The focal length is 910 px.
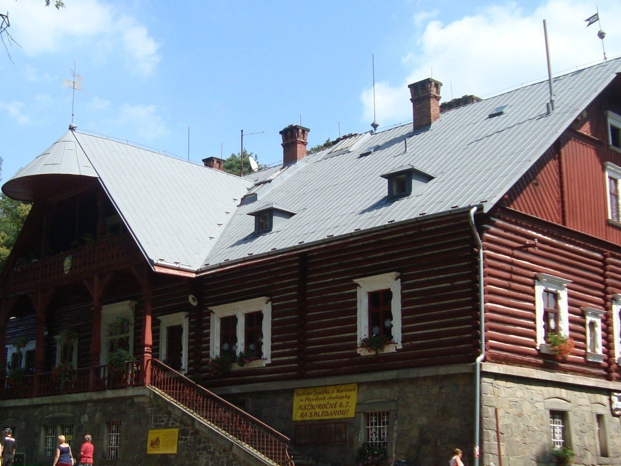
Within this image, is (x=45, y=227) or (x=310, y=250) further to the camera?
(x=45, y=227)

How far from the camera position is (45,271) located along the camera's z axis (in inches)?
1226

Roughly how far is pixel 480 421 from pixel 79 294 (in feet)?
59.8

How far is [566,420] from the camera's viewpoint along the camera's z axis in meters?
23.1

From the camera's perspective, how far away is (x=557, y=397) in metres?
23.0

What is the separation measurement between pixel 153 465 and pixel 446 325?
30.3 ft

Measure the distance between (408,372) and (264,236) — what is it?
7.45 meters

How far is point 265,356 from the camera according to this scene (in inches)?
1025

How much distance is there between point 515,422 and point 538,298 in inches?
138

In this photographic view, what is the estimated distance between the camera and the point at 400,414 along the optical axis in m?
22.1

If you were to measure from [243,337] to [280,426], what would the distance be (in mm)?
3195

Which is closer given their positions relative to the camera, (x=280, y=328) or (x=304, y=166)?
(x=280, y=328)

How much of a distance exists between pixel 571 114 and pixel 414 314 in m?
7.15

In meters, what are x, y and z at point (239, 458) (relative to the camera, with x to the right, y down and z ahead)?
(-1.75, 5.61, 22.15)

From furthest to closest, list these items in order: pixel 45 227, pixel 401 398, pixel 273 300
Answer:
pixel 45 227 > pixel 273 300 > pixel 401 398

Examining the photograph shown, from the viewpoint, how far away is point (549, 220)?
24336 mm

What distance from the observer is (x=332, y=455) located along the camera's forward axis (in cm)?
2337

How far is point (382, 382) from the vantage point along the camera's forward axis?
2278 centimetres

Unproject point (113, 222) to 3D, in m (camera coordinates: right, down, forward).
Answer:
(-6.93, -0.35, 31.64)

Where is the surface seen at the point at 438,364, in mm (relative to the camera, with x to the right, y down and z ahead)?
(3071, 3165, 21744)

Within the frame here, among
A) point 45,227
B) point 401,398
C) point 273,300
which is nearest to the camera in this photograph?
point 401,398

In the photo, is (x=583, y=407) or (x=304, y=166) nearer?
(x=583, y=407)

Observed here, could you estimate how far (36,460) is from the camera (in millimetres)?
29688
